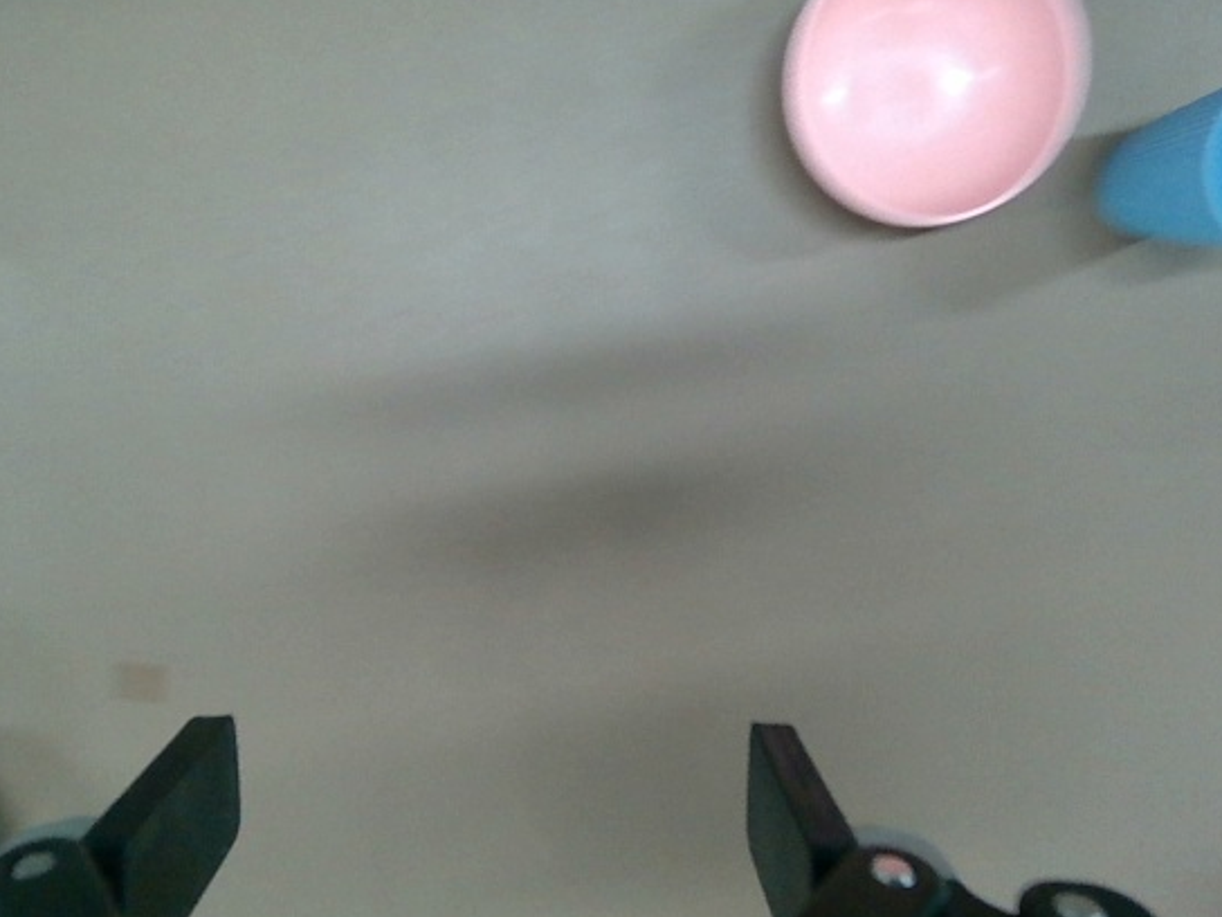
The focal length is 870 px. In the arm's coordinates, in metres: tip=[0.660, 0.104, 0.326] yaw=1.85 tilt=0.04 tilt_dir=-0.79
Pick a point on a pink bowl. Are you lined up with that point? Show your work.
Pink bowl: at (940, 50)
Where the gripper would land: (553, 451)
Offset right in the image: about 0.199 m
Offset up in the image: about 0.208 m
Image right, in the arm's axes = (cos(yaw), sin(yaw)) = (cos(1.85), sin(1.85)) = (-0.276, 0.961)
Image up, in the arm's axes = (-sin(yaw), cos(yaw)) = (-0.961, -0.276)
Move = offset right * image right + offset up * image up = 0.199 * (-0.276, 0.961) + 0.208 * (-0.961, -0.276) = (-0.255, 0.134) m
Target = tip + move = (0.660, 0.104) + (-0.255, 0.134) = (0.405, 0.238) m
Length of the move = sqrt((-0.255)^2 + 0.134^2) = 0.288 m
Lined up (within 0.02 m)? 0.288 >= 0.02, so no
